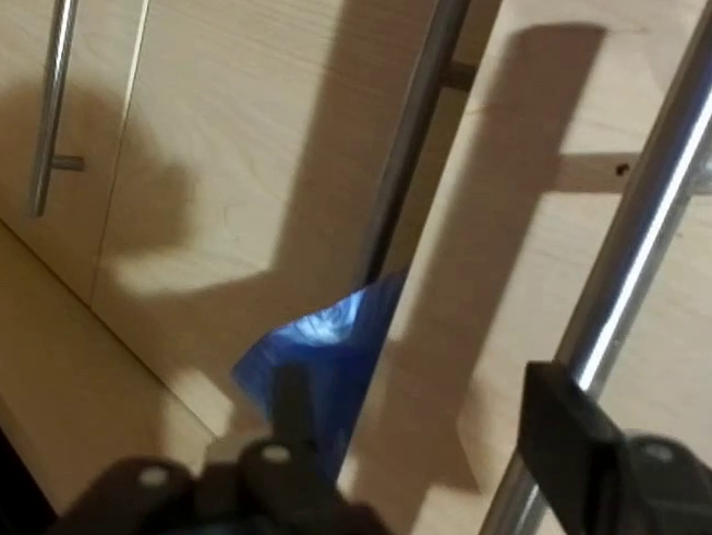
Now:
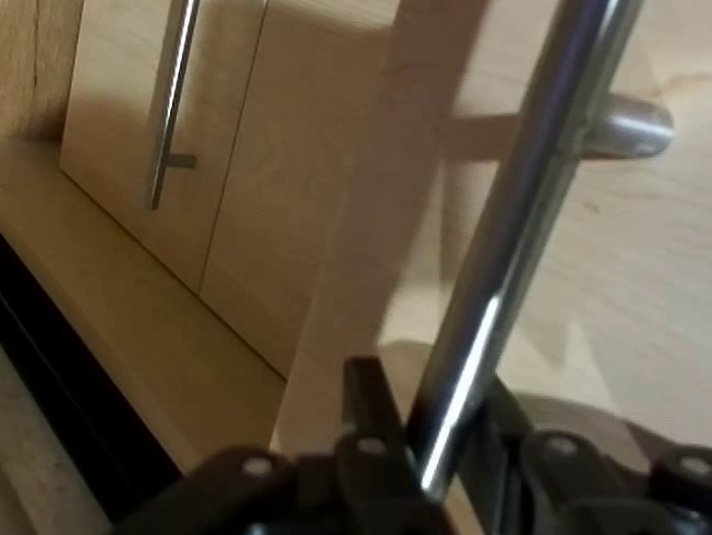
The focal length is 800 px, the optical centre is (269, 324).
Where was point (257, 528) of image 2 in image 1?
on the gripper
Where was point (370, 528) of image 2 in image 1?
on the gripper
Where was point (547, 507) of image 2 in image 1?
on the gripper
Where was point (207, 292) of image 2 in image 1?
[97, 302]
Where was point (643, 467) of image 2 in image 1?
moved
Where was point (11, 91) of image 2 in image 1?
out of view
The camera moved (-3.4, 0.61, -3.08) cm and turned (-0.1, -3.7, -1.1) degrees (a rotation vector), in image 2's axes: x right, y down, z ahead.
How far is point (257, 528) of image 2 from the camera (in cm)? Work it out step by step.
Match in image 1: it moves with the camera, so can't triangulate
Estimated depth ≈ 11.5 cm
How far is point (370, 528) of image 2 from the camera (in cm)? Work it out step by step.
Match in image 1: it moves with the camera, so can't triangulate
Estimated depth ≈ 9.8 cm
